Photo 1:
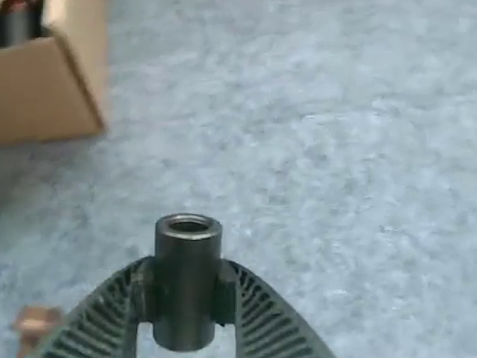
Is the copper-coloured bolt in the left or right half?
left
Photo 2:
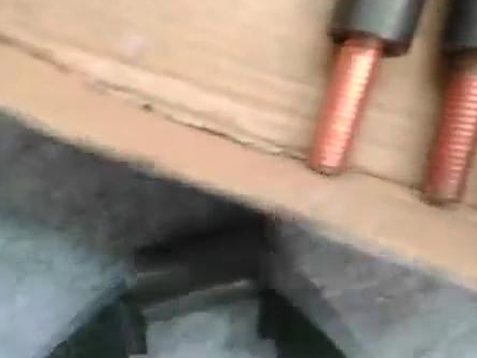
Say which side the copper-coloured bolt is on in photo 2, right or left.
right
